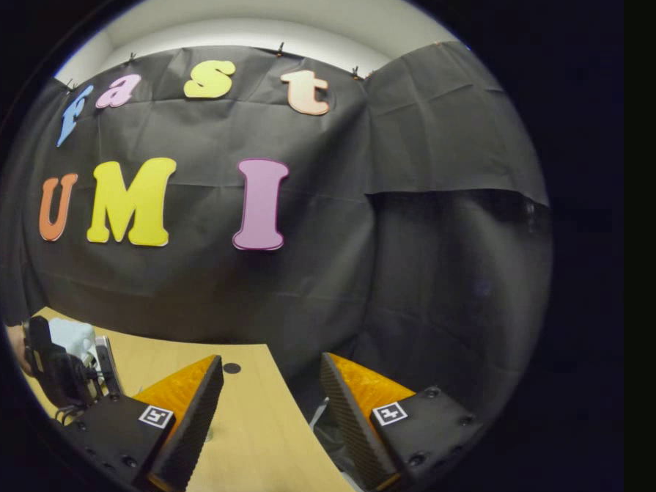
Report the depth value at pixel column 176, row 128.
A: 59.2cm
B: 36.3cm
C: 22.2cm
A: 59.2cm
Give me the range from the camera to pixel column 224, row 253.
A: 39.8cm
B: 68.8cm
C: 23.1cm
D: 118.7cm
B: 68.8cm
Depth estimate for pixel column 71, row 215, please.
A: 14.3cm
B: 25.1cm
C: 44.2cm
C: 44.2cm
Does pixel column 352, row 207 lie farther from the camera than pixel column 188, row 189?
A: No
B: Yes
B: Yes
